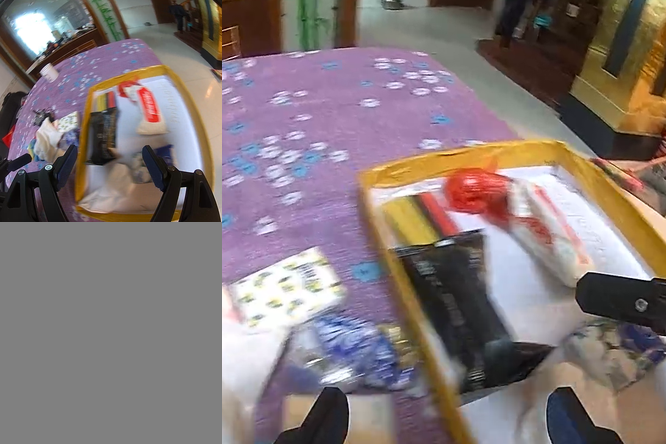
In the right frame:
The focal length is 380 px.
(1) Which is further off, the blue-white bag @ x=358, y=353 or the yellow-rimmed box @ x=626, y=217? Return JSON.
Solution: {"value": "yellow-rimmed box"}
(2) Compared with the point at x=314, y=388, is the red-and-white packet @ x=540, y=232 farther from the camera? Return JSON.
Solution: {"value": true}
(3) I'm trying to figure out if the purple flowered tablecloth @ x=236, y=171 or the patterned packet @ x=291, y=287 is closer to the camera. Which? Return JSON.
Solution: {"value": "patterned packet"}
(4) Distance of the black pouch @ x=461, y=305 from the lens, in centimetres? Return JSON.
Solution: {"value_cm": 23.3}
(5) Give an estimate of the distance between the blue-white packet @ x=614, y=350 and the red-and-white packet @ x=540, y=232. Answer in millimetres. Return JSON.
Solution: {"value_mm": 117}
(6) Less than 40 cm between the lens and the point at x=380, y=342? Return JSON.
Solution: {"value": true}
